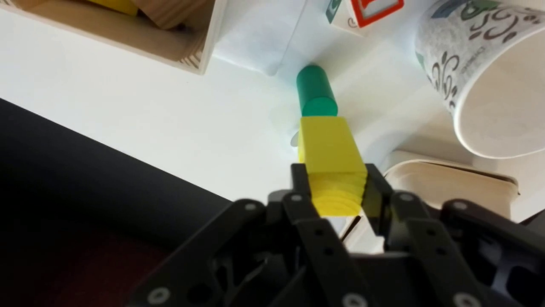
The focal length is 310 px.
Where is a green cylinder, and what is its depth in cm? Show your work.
Location: (316, 98)
Edges: (298, 94), (331, 89)
Size in pixels = √((331 - 298)² + (94 - 89)²) = 33 px
Real size ≈ 2.6 cm
Depth = focal length · real size / size in pixels = 310 · 2.6 / 33 = 24.4 cm
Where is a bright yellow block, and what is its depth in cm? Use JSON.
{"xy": [330, 157], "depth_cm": 16.4}
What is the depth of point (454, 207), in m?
0.117
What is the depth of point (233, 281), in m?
0.104
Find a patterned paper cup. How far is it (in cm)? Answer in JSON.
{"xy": [481, 35], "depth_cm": 18.2}
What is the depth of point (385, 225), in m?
0.134
